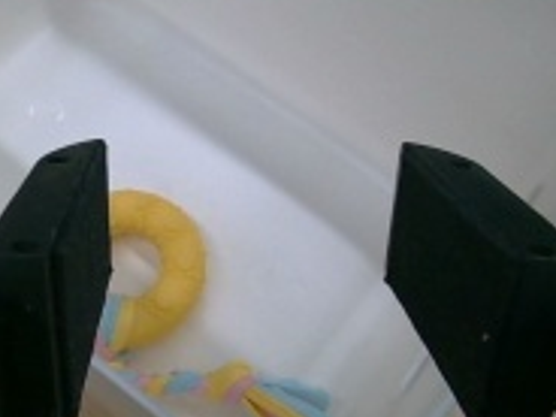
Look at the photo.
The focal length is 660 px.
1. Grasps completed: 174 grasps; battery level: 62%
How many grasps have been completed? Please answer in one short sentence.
A total of 174 grasps have been completed.
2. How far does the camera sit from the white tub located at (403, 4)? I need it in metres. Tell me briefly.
Its depth is about 0.250 m.
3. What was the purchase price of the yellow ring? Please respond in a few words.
The photo cannot show that.
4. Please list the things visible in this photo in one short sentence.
A yellow ring-shaped toy with a multicoloured rope lies in a white container, between two dark gripper fingers.
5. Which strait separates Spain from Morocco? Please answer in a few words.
The Strait of Gibraltar.
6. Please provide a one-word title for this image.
Toy
